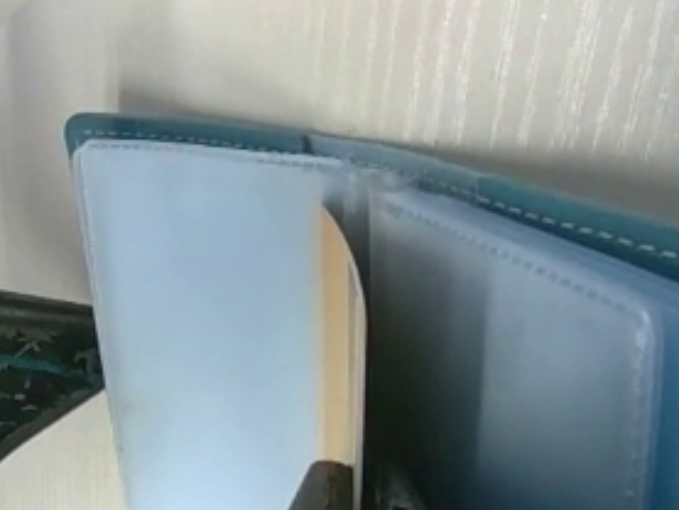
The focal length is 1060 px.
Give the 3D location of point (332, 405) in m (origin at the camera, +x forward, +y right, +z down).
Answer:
(0.157, -0.001, 0.023)

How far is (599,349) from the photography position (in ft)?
0.39

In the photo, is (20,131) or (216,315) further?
(20,131)

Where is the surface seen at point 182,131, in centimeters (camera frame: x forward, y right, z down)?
(18.9, -2.7, -2.1)

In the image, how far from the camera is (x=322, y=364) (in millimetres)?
164

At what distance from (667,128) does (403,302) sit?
0.05 meters

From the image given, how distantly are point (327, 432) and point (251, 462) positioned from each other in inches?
0.99

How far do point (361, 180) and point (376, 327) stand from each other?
0.02m

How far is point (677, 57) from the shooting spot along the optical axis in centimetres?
11.6

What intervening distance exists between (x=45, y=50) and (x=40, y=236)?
4.4cm

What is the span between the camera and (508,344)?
13.3cm

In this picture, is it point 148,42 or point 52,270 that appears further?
point 52,270

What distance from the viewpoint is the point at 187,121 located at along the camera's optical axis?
0.617 feet

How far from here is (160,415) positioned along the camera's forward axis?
0.639ft

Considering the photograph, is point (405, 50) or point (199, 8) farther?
point (199, 8)

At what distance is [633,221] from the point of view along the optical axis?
120mm

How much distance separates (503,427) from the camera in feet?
0.45

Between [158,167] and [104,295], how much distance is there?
31 millimetres

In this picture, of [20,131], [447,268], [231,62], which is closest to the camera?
[447,268]

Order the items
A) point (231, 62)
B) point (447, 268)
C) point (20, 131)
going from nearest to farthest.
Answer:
point (447, 268), point (231, 62), point (20, 131)

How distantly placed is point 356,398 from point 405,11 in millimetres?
53

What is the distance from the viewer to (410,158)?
5.84 inches

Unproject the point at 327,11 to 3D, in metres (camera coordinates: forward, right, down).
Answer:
(0.158, -0.002, -0.035)
